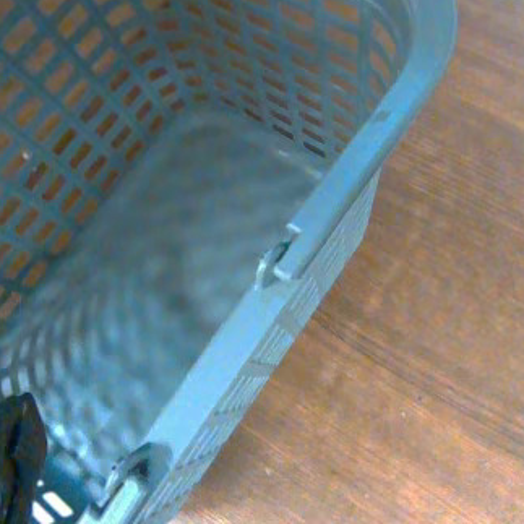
Along the gripper's pointing direction, the gray basket located at (98, 127) lies ahead of the fingertips by 38.5 cm.
With respect to the gripper tips, the lateral displacement of the gray basket located at (98, 127) is 18.4 cm left.
